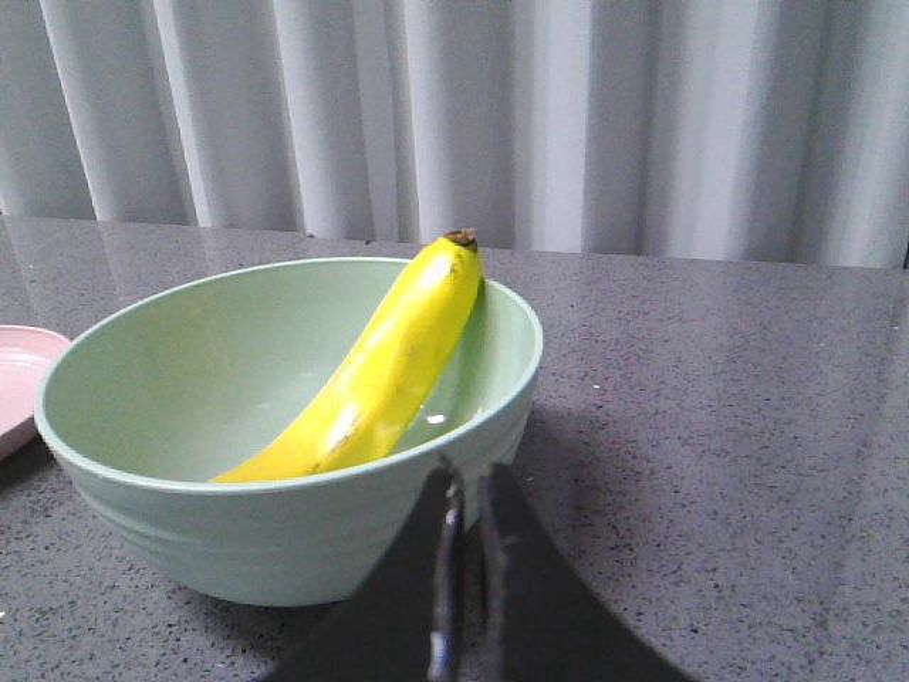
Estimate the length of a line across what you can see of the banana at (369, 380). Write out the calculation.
True size ≈ 4.2 cm
Edges: (345, 358), (412, 419)
Size in the image = sqrt((412 - 345)^2 + (419 - 358)^2) = 91 px
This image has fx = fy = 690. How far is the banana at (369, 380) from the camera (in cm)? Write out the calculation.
Depth = focal length * true size / size in the image = 690 * 4.2 / 91 = 31.8 cm
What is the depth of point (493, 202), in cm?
69.5
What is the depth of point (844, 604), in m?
0.28
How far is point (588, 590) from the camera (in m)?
0.08
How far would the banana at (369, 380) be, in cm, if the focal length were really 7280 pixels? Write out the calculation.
Depth = focal length * true size / size in the image = 7280 * 4.2 / 91 = 336.0 cm
